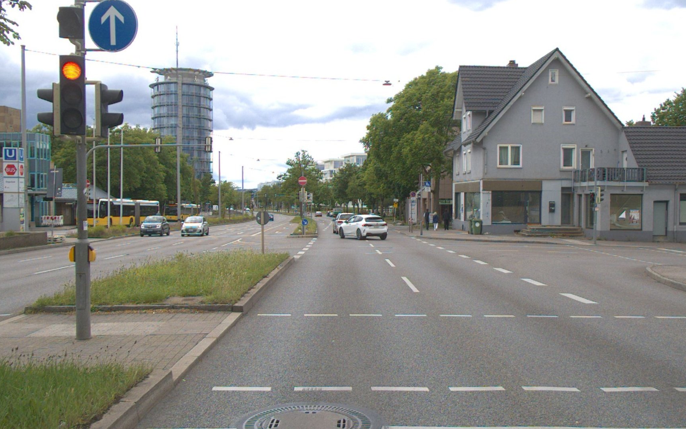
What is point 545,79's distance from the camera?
4343cm

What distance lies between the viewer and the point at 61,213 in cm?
7235

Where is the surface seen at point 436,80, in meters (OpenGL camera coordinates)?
(9.00, 12.25, -61.75)

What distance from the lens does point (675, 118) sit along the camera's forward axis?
1997 inches

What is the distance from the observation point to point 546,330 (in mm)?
8710

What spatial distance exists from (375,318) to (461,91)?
4261cm

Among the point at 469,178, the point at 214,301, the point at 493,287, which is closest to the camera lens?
the point at 214,301

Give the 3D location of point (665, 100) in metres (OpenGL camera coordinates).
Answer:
(26.81, 9.02, -52.89)

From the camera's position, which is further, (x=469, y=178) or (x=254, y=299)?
(x=469, y=178)

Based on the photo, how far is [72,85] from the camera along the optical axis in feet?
24.1

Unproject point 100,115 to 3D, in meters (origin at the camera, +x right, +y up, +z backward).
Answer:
(-2.81, 1.09, -7.56)

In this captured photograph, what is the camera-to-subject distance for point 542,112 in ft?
143

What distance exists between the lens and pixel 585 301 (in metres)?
11.7

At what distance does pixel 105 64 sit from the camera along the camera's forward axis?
7612mm

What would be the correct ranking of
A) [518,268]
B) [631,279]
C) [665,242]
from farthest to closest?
[665,242] → [518,268] → [631,279]

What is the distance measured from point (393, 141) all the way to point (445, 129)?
4.97 metres

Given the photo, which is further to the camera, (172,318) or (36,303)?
(36,303)

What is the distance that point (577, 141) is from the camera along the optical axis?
143 feet

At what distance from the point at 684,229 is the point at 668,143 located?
5.77 metres

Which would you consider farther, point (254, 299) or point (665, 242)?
point (665, 242)

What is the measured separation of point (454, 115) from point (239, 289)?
139 ft

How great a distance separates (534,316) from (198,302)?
520 centimetres

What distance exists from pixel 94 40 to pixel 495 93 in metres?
42.6
